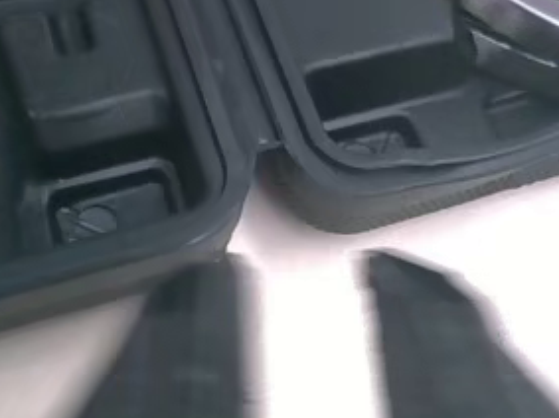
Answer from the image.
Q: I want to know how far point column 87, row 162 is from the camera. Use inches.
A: About 6.3 inches.
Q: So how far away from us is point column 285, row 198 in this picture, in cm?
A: Around 17.1 centimeters.
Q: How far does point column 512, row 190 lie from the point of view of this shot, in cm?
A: Maybe 18.2 centimeters.
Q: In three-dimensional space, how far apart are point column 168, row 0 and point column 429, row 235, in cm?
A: Straight line: 7.8 centimeters.
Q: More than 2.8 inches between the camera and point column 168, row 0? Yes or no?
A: Yes.
